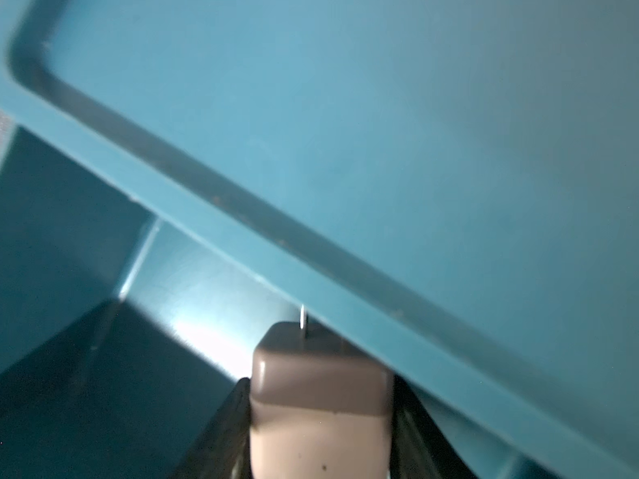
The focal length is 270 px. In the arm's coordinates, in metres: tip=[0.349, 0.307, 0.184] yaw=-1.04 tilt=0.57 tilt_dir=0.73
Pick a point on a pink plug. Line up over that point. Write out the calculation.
Pink plug: at (319, 418)
Going straight down, the gripper lands at: (321, 389)
Error right in the image ≈ 0.003 m
Error up in the image ≈ 0.004 m
Image right, in the arm's axes = (cos(yaw), sin(yaw)) = (cos(-1.04), sin(-1.04)) = (0.506, -0.862)
Image up, in the arm's axes = (-sin(yaw), cos(yaw)) = (0.862, 0.506)
Move = error right · image right + error up · image up = 0.003 · (0.506, -0.862) + 0.004 · (0.862, 0.506) = (0.005, -0.001) m
Goal = tip + move = (0.349, 0.307) + (0.005, -0.001) = (0.354, 0.306) m
Length of the move = √(0.005² + (-0.001)²) = 0.005 m
Lined up before the move (within 0.02 m)? 0.005 < 0.02, so yes
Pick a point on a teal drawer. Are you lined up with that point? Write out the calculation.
Teal drawer: at (401, 117)
Going straight down, the gripper lands at: (321, 389)
Error right in the image ≈ 0.020 m
Error up in the image ≈ 0.066 m
Image right, in the arm's axes = (cos(yaw), sin(yaw)) = (cos(-1.04), sin(-1.04)) = (0.506, -0.862)
Image up, in the arm's axes = (-sin(yaw), cos(yaw)) = (0.862, 0.506)
Move = error right · image right + error up · image up = 0.020 · (0.506, -0.862) + 0.066 · (0.862, 0.506) = (0.067, 0.016) m
Goal = tip + move = (0.349, 0.307) + (0.067, 0.016) = (0.416, 0.323) m
Length of the move = √(0.067² + 0.016²) = 0.069 m
Lined up (within 0.02 m)? 0.069 ≥ 0.02, so no
